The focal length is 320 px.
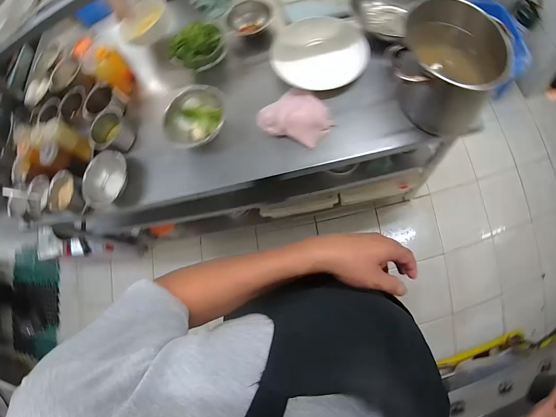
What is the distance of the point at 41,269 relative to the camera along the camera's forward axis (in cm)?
167.7

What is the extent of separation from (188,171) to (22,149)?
53.7 cm

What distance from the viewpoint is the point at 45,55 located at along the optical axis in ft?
3.031

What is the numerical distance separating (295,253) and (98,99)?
0.808 m

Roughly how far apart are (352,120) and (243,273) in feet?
1.704

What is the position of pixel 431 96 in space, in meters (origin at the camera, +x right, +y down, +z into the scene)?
(0.345, -0.226, 0.602)

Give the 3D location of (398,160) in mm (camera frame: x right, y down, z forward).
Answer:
(431, -155, 1058)

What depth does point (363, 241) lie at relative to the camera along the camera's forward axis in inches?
15.44

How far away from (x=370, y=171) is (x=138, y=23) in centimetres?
91.2

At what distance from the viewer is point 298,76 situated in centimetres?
75.1

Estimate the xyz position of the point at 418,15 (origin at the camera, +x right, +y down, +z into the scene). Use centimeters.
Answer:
(31.2, -37.4, 51.8)

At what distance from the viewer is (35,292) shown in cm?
163.6

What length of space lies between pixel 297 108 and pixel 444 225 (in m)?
1.050

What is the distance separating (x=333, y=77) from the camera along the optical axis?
73.8 cm

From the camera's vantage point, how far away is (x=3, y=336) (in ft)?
4.918

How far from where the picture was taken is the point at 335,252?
1.245ft

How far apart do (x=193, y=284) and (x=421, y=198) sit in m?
1.374

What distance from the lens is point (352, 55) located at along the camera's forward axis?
730 mm
